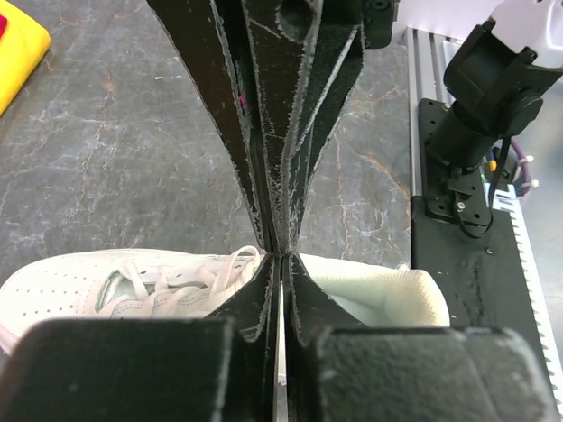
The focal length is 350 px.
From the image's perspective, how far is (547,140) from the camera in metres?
0.480

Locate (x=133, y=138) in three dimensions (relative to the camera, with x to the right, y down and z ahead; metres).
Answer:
(-0.157, -0.077, 0.378)

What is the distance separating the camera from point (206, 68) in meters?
0.092

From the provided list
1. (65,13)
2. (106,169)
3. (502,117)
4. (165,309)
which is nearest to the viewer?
(165,309)

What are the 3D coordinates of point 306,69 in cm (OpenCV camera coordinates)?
(0.6, -3.4, 8.6)

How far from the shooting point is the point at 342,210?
0.364 metres

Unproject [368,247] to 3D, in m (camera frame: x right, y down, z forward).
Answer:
(0.084, 0.035, 0.342)

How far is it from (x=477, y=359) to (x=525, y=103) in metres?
0.352

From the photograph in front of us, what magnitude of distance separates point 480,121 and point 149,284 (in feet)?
1.071

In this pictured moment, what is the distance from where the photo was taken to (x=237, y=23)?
85 mm

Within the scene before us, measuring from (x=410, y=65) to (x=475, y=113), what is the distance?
24.6 cm

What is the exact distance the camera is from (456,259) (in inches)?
13.65

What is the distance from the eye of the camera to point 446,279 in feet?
1.090

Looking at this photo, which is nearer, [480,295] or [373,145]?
[480,295]

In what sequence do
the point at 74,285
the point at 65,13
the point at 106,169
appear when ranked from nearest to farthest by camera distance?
1. the point at 74,285
2. the point at 106,169
3. the point at 65,13

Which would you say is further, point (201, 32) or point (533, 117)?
point (533, 117)

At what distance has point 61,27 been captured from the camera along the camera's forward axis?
47.0 centimetres

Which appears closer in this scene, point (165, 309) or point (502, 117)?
point (165, 309)

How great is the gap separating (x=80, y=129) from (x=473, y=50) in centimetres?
39.7

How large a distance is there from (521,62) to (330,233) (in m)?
0.217

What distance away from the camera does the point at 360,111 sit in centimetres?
46.1

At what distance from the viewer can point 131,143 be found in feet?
1.225

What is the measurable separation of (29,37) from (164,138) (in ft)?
0.650
